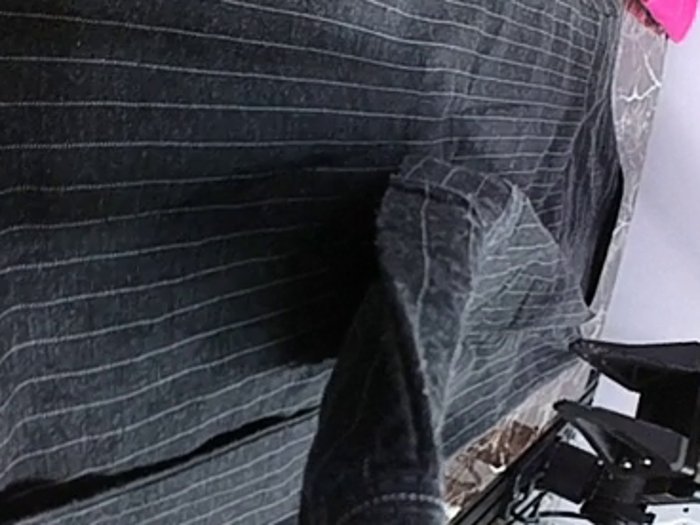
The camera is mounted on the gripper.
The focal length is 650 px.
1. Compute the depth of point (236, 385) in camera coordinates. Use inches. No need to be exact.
10in
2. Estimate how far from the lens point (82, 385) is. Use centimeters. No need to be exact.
19cm
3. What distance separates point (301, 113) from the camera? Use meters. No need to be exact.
0.23m
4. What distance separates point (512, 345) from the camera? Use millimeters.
454mm
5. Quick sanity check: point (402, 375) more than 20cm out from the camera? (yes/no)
no
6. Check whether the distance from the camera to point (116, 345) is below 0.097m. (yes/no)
no
